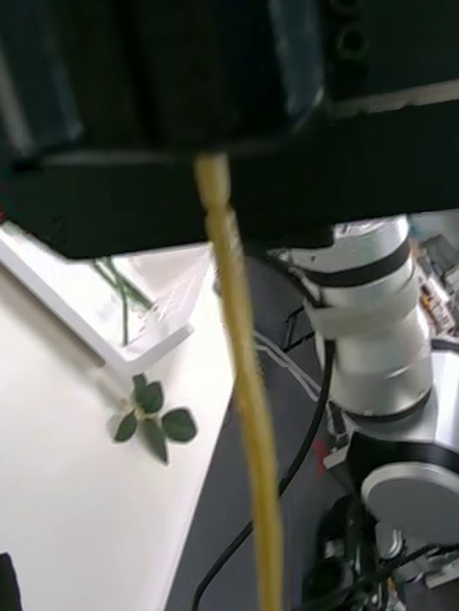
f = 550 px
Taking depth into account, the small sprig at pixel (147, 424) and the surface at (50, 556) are 211mm apart.
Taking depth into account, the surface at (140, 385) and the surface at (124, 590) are 236mm apart.
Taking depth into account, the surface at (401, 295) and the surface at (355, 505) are 2338mm apart.
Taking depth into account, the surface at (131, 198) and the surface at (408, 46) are 57mm apart.
